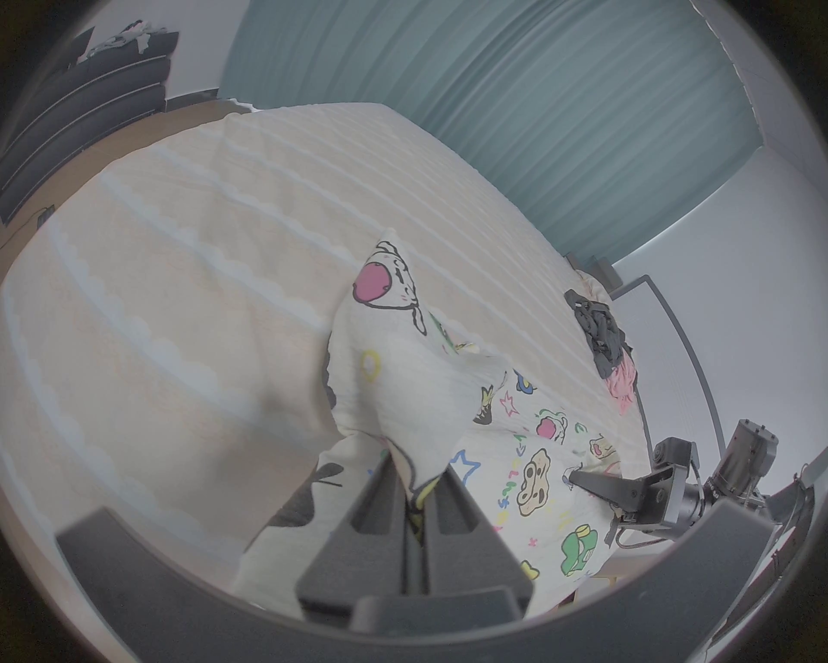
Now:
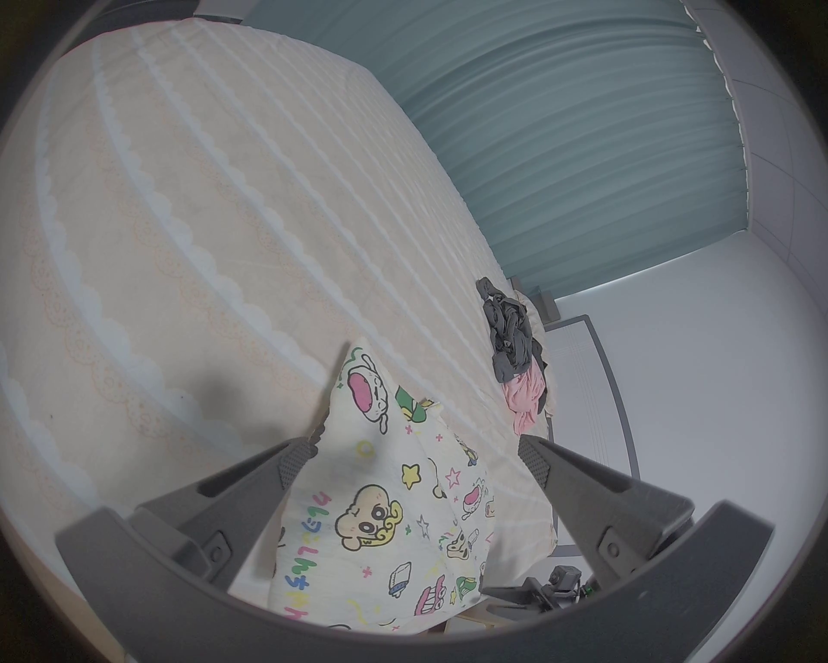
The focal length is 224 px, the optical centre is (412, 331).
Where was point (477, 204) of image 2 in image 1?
[519, 198]
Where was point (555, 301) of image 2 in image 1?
[613, 266]
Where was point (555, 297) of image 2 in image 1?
[611, 262]
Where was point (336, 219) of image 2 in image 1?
[517, 327]
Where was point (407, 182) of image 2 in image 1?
[501, 235]
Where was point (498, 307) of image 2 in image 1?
[589, 315]
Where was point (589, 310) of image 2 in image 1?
[648, 270]
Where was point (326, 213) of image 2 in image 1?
[513, 326]
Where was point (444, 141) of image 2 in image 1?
[472, 148]
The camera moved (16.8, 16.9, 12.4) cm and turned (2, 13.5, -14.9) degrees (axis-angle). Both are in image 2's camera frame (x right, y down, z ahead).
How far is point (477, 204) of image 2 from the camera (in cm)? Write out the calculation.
Same point in image 1: (519, 198)
Lens distortion: too large to triangulate
Depth ≈ 132.1 cm
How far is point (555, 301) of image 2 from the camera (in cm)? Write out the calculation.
Same point in image 1: (613, 266)
Lens distortion: too large to triangulate
Depth ≈ 169.8 cm
